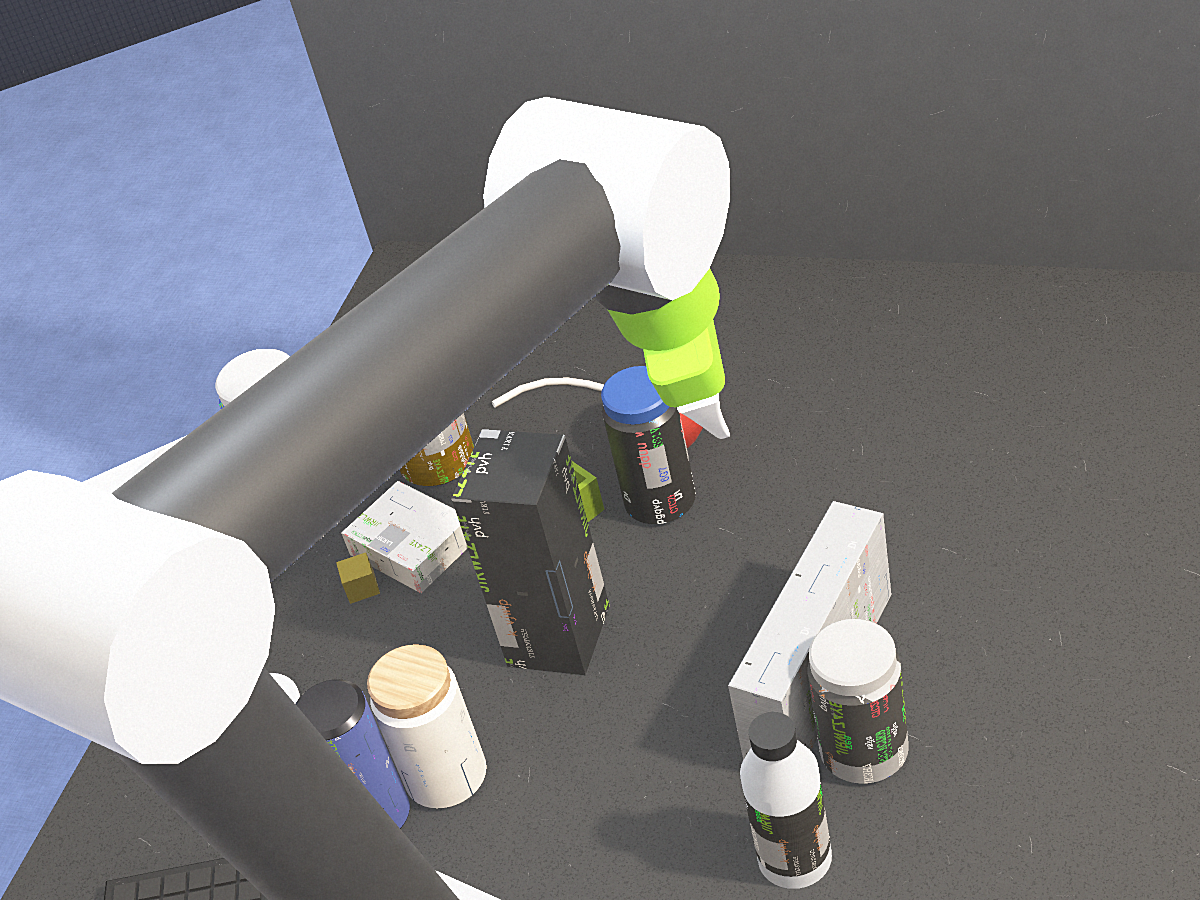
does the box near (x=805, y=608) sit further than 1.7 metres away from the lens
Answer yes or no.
no
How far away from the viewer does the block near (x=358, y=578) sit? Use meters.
1.50 metres
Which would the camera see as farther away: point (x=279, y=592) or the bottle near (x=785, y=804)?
point (x=279, y=592)
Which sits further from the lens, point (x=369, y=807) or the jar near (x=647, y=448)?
the jar near (x=647, y=448)
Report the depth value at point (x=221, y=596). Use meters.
0.80 metres
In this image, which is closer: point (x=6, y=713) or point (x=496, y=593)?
point (x=496, y=593)
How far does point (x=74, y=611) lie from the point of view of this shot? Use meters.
0.76 metres
